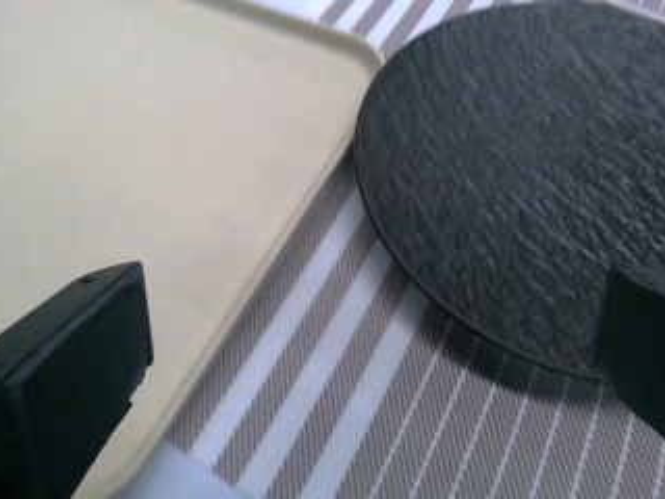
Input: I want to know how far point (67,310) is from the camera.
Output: 7.1cm
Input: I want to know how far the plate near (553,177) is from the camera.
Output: 21.5cm
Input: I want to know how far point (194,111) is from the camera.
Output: 25.1cm
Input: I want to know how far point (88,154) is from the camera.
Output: 23.8cm
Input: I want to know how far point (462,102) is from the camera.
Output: 23.3cm
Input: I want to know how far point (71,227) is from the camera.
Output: 21.9cm
